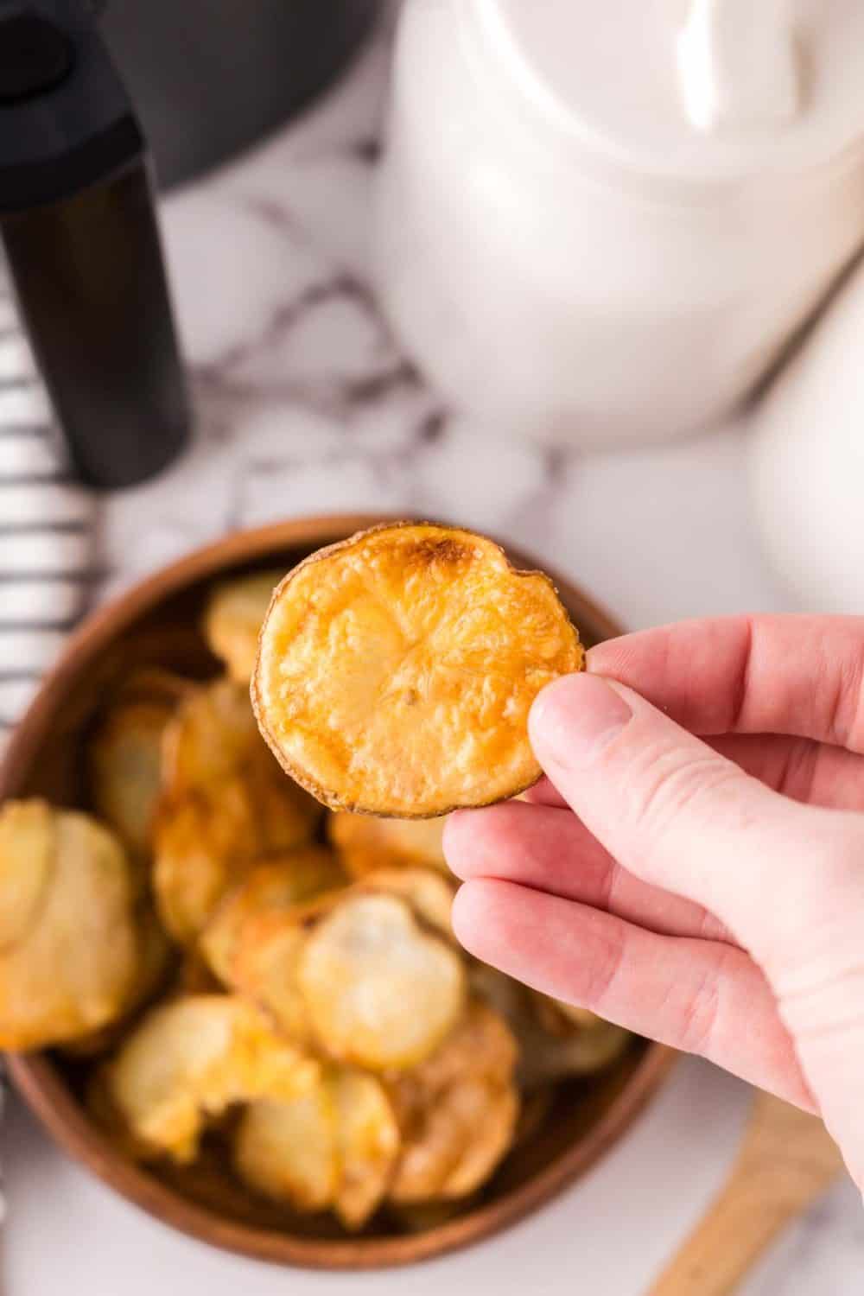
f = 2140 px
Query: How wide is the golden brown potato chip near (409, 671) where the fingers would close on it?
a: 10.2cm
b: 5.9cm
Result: b
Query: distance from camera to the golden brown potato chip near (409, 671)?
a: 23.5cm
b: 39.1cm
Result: b
